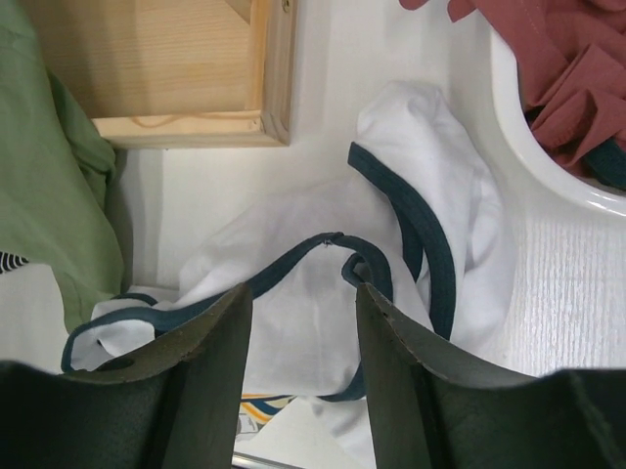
[request] If you stood beside the camera facing the same way as the lens, which side is the red garment at (568, 43) on, right or left?
[reply] right
[request] Which direction, left or right, would a camera pan that heads toward the red garment at (568, 43)?
[reply] right
